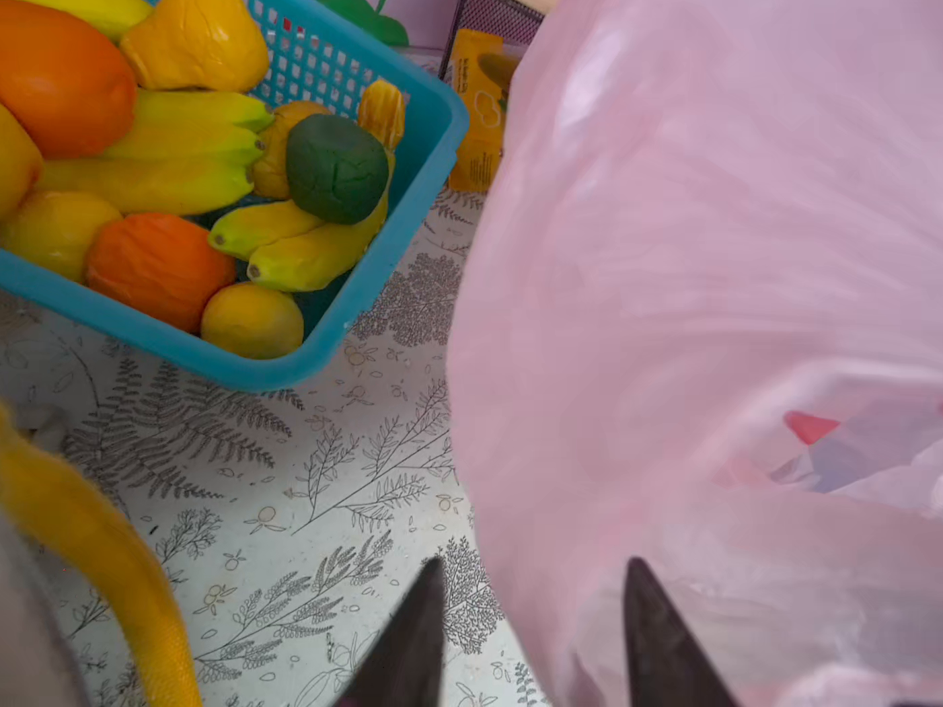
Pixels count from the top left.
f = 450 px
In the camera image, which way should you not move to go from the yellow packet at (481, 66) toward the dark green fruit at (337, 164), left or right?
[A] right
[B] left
[A]
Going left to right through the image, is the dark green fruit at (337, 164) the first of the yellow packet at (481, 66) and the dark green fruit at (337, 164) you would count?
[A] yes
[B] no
[A]
